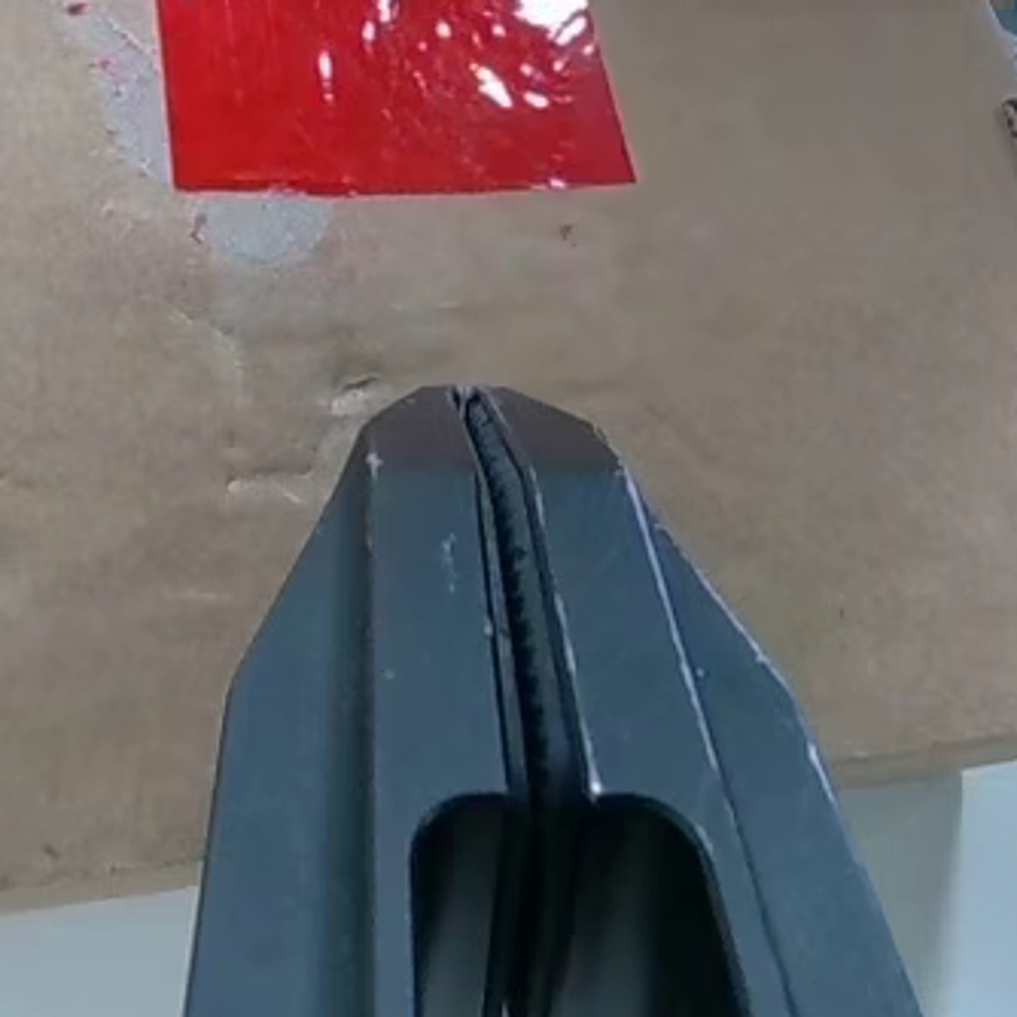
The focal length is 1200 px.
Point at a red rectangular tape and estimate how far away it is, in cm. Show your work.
Position in the image: (342, 59)
Endpoints: (165, 71), (597, 48)
Apparent size = √((597 − 165)² + (71 − 48)²) = 433 px
Physical size ≈ 4.1 cm
Distance from the camera = focal length × physical size / apparent size = 1200 × 4.1 / 433 = 11.4 cm
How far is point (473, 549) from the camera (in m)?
0.063
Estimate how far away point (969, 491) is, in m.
0.098
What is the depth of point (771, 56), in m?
0.117
